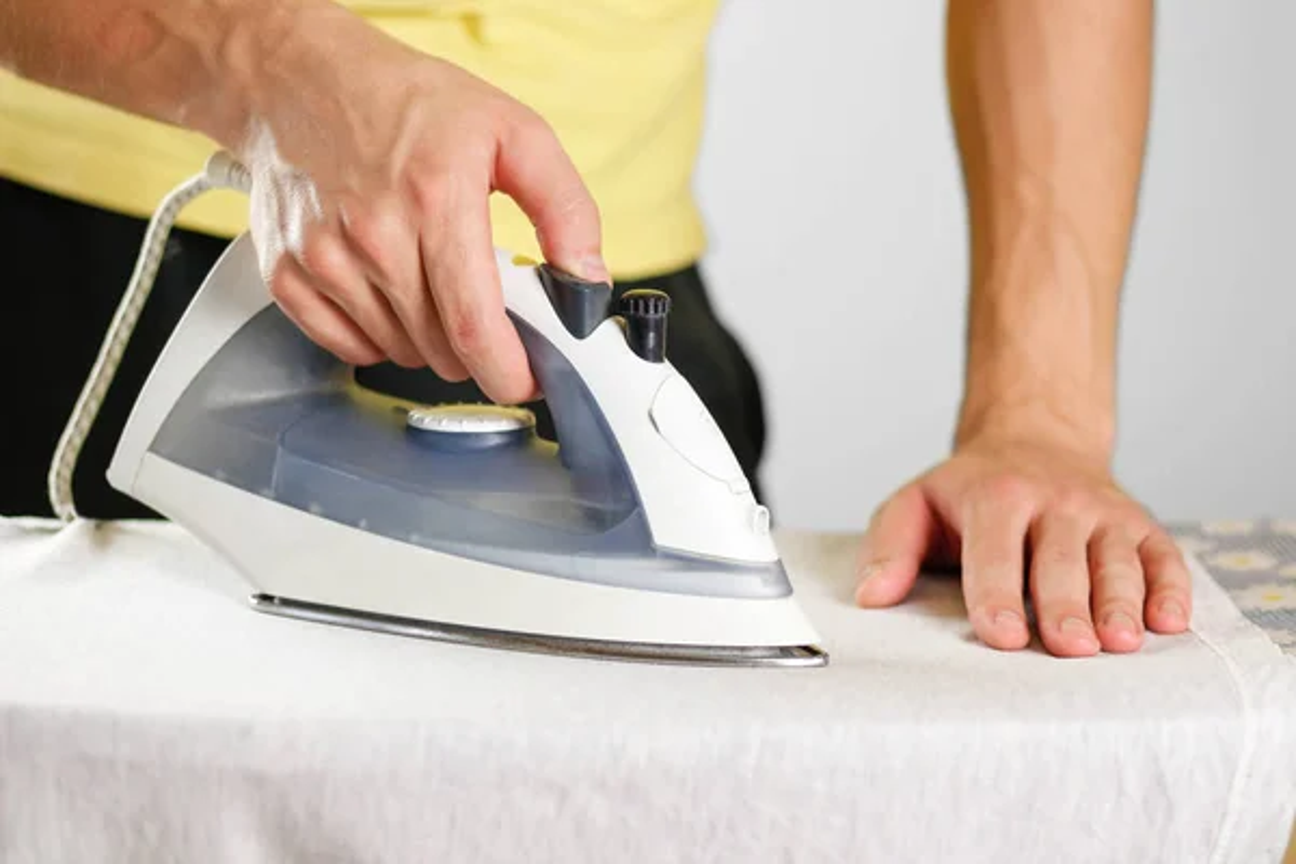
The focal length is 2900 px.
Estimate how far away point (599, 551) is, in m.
1.066
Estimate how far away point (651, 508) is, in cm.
105.9
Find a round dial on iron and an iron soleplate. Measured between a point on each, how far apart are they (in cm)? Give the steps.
Round dial on iron: pixel (469, 424), depth ≈ 113.0 cm
Iron soleplate: pixel (543, 642), depth ≈ 106.7 cm
Gap across the image ≈ 8.6 cm
Depth gap = 113.0 − 106.7 = 6.3 cm
Straight-line distance = √(gap across the image² + depth gap²) = √(8.6² + 6.3²) = 10.7 cm
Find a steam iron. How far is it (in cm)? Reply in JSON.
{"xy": [467, 482], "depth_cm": 110.5}
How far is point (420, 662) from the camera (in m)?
1.048
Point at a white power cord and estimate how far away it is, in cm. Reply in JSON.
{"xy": [130, 316], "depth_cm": 115.6}
